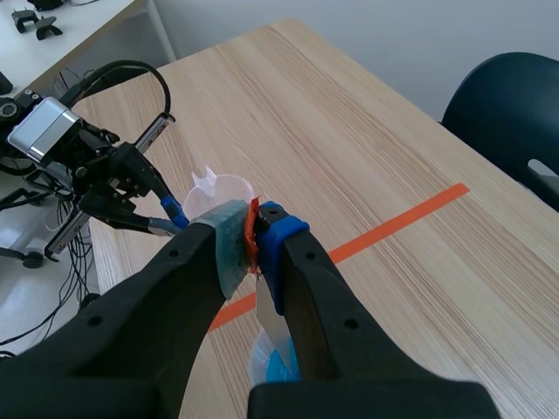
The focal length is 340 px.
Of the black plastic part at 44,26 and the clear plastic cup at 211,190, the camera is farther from the black plastic part.
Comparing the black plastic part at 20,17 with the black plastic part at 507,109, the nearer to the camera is the black plastic part at 507,109.
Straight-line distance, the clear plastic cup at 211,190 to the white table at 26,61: 878mm.
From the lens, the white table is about 945mm away.
